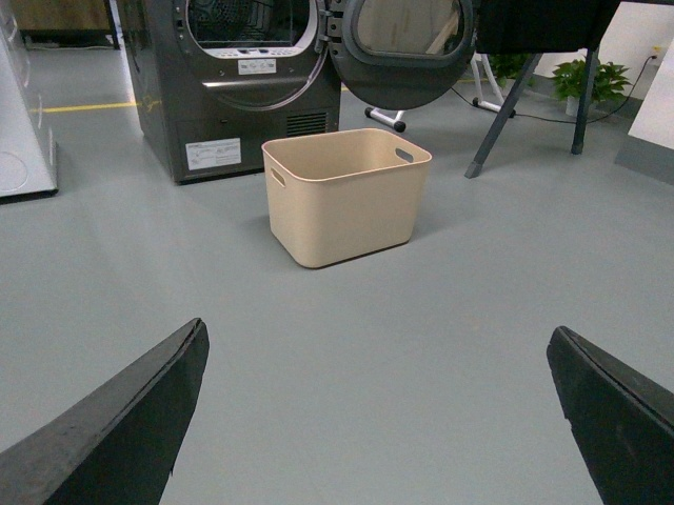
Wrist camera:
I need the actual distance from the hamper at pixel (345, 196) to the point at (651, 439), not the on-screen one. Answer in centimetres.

My estimate is 92 cm.

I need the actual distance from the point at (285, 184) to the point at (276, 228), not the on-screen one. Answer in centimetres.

My estimate is 16 cm.

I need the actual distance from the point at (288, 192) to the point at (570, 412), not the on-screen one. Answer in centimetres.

My estimate is 92 cm.

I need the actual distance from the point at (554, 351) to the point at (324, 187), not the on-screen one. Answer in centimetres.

My estimate is 86 cm.

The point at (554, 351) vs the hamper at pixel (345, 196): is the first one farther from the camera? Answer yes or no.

no

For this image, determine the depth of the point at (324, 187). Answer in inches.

Around 37 in.

